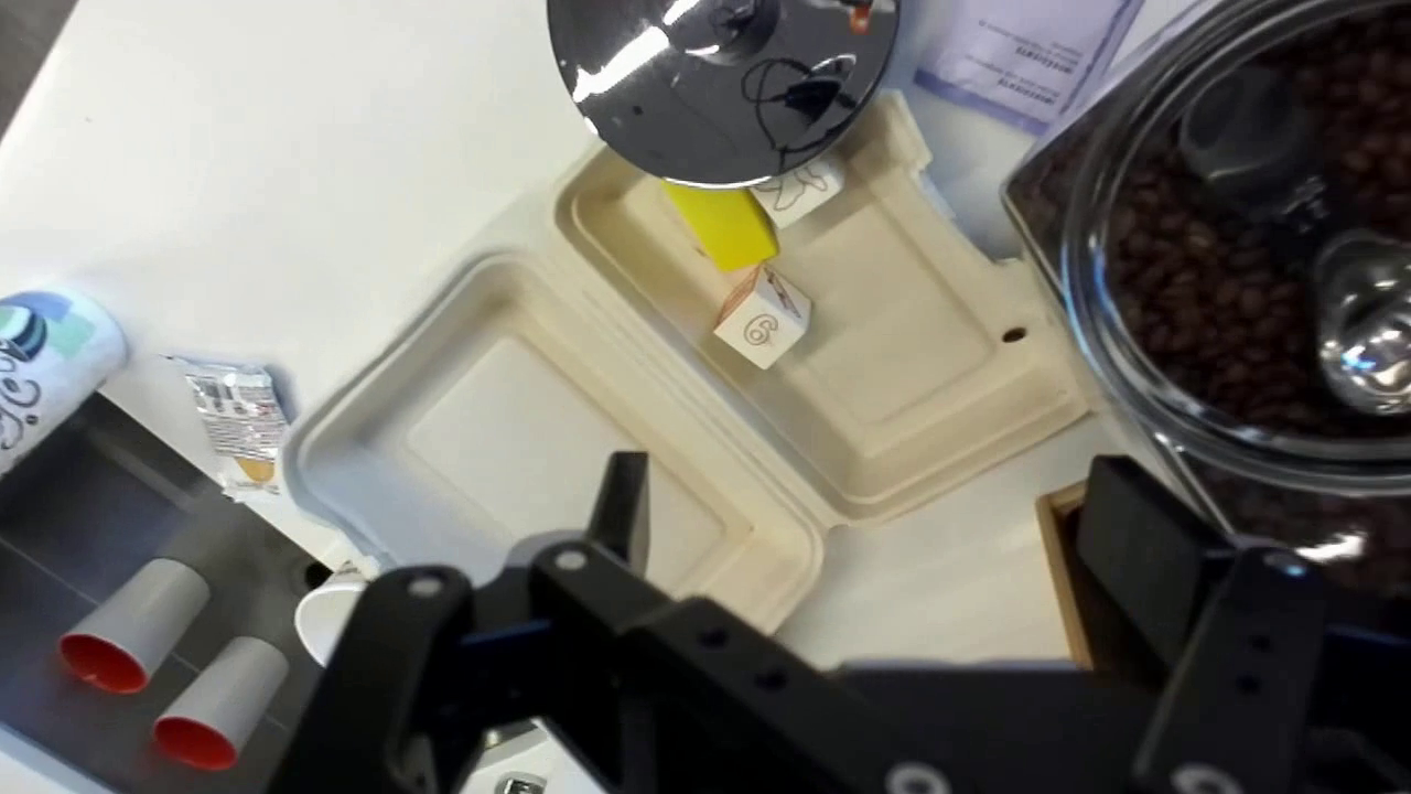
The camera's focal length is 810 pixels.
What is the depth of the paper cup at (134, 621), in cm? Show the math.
True size ≈ 8.2 cm
Edges: (112, 595), (165, 656)
Apparent size = √((165 - 112)² + (656 - 595)²) = 81 px
Depth = focal length · true size / apparent size = 810 · 8.2 / 81 = 82.0 cm
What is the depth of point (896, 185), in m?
0.340
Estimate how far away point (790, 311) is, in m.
0.361
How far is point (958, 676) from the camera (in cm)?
9.4
